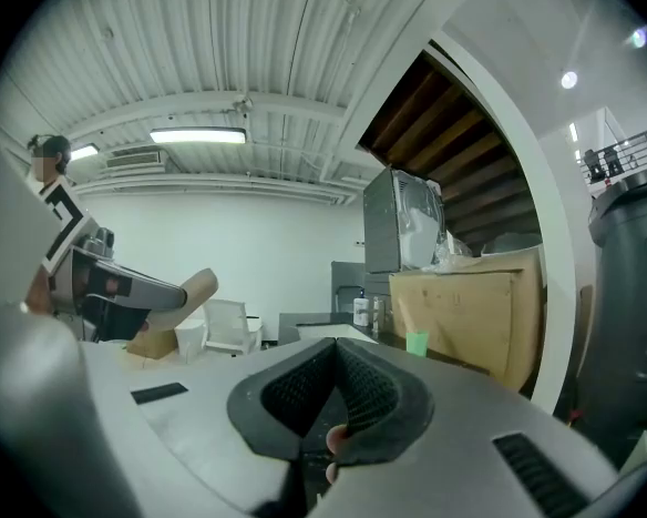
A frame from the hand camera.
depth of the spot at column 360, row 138 Maybe 1.59 m.
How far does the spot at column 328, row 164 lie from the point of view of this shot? Looks like 2.01 m.
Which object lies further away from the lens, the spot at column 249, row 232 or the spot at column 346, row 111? The spot at column 249, row 232.
